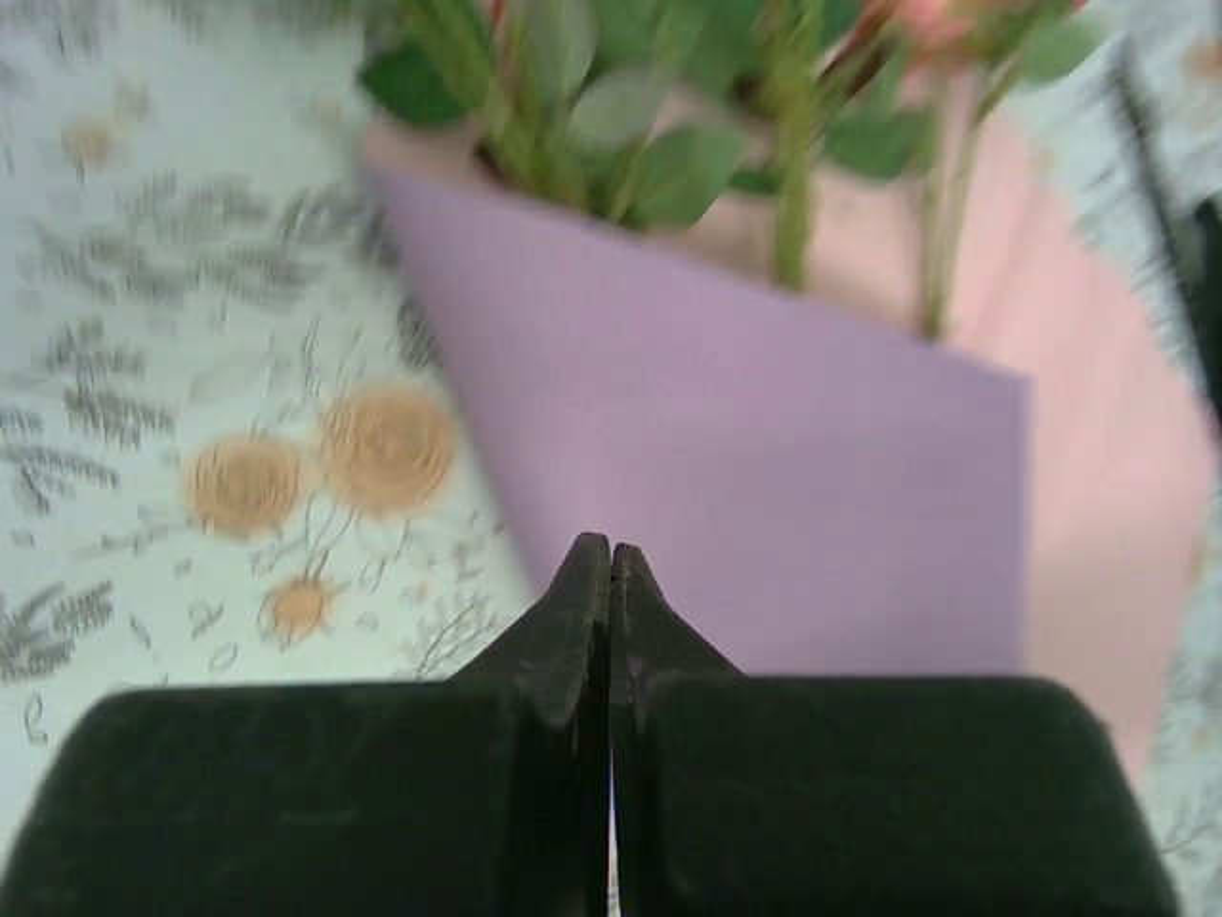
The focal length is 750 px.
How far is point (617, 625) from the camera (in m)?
0.097
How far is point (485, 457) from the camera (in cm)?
24.5
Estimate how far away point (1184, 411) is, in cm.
48.1
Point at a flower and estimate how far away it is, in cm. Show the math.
Location: (388, 438)
Endpoints: (323, 451), (453, 451)
Size in pixels = 453 - 323 = 130 px
True size: about 3.9 cm
Distance from the camera = focal length * true size / size in pixels = 750 * 3.9 / 130 = 22.5 cm
